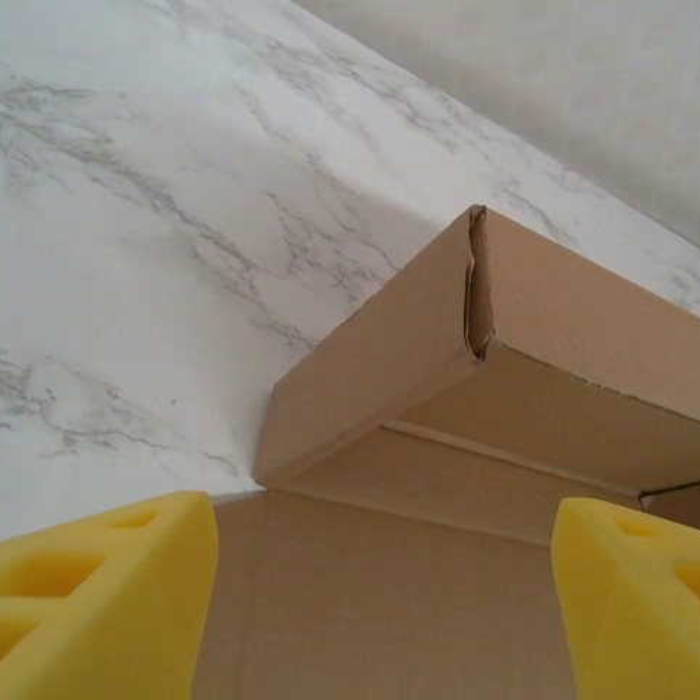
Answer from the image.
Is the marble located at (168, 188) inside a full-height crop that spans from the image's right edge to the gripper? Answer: no
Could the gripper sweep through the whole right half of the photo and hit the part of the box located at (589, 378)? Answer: yes
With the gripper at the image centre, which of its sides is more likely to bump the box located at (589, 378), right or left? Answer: right
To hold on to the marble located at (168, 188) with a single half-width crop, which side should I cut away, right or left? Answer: right
